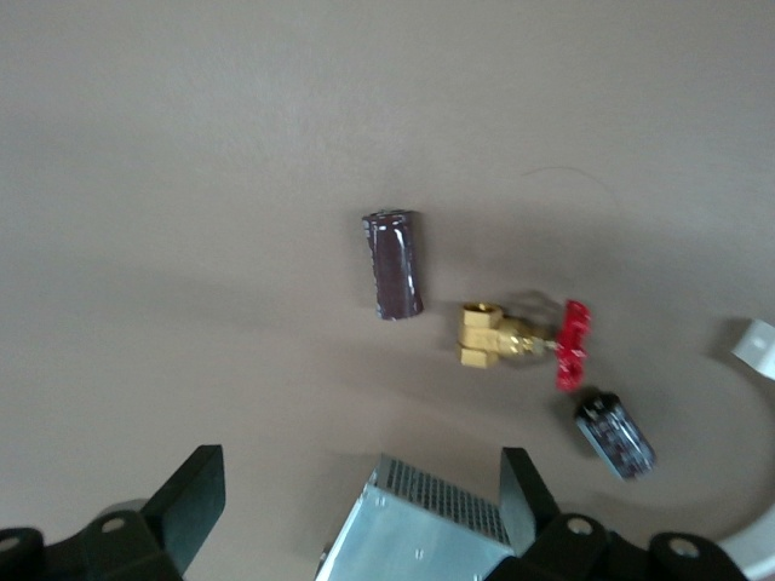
Operator: How much more must the gripper move forward for its fingers to be level with the dark cylindrical capacitor in centimetres? Answer in a sentence.
Robot: The along-axis distance from the fingertips to the dark cylindrical capacitor works out to 11.4 cm.
Operator: What left-right and up-down translation of the end effector aligns it with the dark cylindrical capacitor, leaving depth alone in centimetres? Answer in a sentence.
Robot: Getting the TCP in line with the dark cylindrical capacitor takes 1.2 cm to the right and 7.1 cm up.
